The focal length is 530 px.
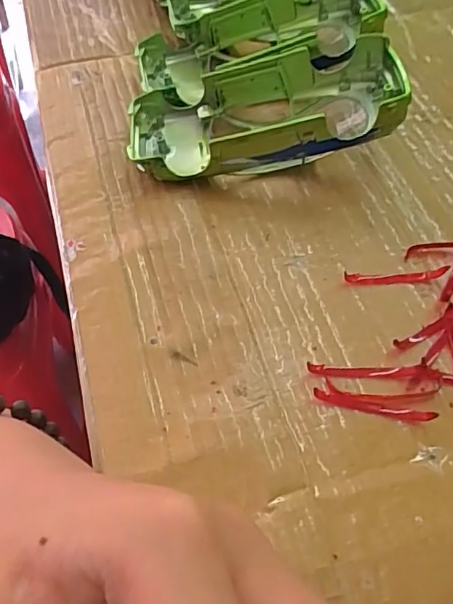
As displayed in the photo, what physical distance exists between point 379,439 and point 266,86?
18.5cm

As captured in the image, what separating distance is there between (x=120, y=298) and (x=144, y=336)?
2.2 cm

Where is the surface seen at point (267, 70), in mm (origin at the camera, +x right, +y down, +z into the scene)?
(20, -115, 277)

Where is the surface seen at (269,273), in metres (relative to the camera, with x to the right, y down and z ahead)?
(0.018, -0.012, 0.240)

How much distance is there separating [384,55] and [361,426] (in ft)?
0.591

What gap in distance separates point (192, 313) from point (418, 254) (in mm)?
107

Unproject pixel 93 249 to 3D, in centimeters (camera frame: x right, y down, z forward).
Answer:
(-6.2, -2.4, 24.2)

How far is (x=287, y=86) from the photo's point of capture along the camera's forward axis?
0.931 feet

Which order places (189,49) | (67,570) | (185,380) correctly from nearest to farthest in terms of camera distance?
1. (67,570)
2. (185,380)
3. (189,49)

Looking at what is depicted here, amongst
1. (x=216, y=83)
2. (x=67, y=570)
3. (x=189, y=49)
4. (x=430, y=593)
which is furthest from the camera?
(x=189, y=49)

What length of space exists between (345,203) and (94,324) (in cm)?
13.7

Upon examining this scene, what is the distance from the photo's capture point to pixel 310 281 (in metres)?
0.239

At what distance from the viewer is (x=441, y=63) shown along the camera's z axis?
1.115 feet

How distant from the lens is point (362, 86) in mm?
281

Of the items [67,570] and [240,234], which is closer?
[67,570]

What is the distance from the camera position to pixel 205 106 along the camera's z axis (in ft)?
0.938

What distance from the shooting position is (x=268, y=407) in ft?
0.662

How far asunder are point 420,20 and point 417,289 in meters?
0.220

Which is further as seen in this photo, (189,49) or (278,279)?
(189,49)

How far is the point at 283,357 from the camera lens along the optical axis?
0.216m

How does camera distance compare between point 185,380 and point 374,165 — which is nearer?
point 185,380

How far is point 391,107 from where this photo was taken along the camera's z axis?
0.244 metres

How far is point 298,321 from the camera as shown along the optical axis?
0.227m
